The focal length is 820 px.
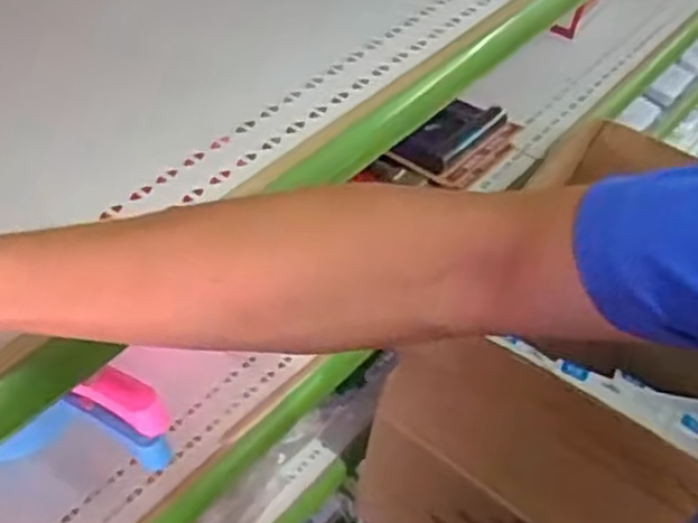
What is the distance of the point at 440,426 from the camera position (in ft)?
2.893

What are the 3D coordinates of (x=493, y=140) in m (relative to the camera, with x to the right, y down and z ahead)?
(0.172, -0.153, 1.044)

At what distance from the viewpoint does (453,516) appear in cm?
102.8

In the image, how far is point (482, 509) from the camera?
985 mm

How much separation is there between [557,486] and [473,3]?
0.469 metres

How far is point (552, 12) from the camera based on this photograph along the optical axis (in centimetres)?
72.7

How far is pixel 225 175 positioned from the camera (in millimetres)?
534

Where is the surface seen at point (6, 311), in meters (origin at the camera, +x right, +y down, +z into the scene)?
(-0.149, 0.022, 0.338)

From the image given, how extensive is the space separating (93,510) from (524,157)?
672mm

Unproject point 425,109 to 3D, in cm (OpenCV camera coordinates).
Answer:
(5.5, -11.8, 63.6)

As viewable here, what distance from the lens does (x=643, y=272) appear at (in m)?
0.336

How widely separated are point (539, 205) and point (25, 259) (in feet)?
0.739

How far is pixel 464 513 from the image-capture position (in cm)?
101.2

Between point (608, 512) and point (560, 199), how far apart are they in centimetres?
54.9

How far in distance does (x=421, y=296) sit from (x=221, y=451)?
1.347ft

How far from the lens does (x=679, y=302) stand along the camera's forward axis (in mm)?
336

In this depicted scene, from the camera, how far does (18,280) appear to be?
333 mm
